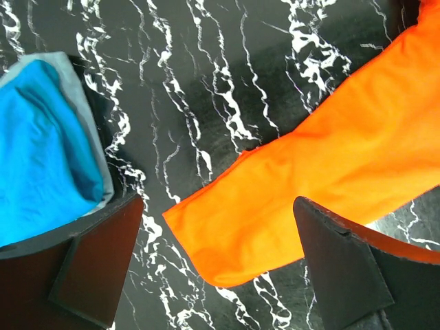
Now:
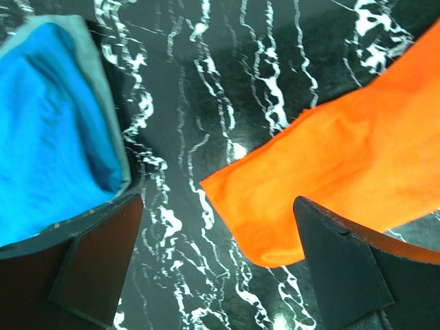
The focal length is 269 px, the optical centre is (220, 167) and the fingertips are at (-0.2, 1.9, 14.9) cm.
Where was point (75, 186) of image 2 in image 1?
[62, 198]
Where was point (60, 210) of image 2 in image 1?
[48, 221]
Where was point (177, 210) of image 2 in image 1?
[157, 216]
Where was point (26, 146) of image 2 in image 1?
[18, 166]
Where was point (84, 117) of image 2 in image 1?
[69, 137]
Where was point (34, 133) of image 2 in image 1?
[25, 154]
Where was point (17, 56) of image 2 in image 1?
[9, 89]
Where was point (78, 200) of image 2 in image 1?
[64, 211]
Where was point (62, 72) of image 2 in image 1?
[48, 100]
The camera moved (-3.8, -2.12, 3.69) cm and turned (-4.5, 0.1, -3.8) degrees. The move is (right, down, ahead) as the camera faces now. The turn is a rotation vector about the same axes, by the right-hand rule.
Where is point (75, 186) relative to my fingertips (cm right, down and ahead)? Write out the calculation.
Same point in image 1: (62, 198)
Lens distortion: small
Corrected for the turn = (62, 198) rotated by (4.5, -0.1, 3.8) degrees = (61, 166)
Disparity in y = 166 - 186 = -20 px
Pixels from centre = 166 - 167 = -1 px
Depth = (focal length * move down - pixels from centre * move ahead) / disparity = (269 * (-2.12) - (-1) * 3.69) / (-20) = (-570.28 - (-3.69)) / (-20) = -566.59 / (-20) = 28.3 cm
Right of the camera ~ -15.5 cm
Down from the camera ~ 2.0 cm
From the fingertips = (right, down, depth) - fingertips = (-15.5, 2.0, 28.3) - (-0.2, 1.9, 14.9) = (-15.3, 0.1, 13.4) cm
Between the fingers? no
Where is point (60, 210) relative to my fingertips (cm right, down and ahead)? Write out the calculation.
Same point in image 1: (48, 221)
Lens distortion: small
Corrected for the turn = (48, 221) rotated by (4.5, -0.1, 3.8) degrees = (47, 188)
Disparity in y = 188 - 210 = -22 px
Pixels from centre = 188 - 167 = 21 px
Depth = (focal length * move down - pixels from centre * move ahead) / disparity = (269 * (-2.12) - 21 * 3.69) / (-22) = (-570.28 - 77.49) / (-22) = -647.77 / (-22) = 29.4 cm
Right of the camera ~ -17.8 cm
Down from the camera ~ 4.8 cm
From the fingertips = (right, down, depth) - fingertips = (-17.8, 4.8, 29.4) - (-0.2, 1.9, 14.9) = (-17.6, 2.9, 14.5) cm
Between the fingers? no
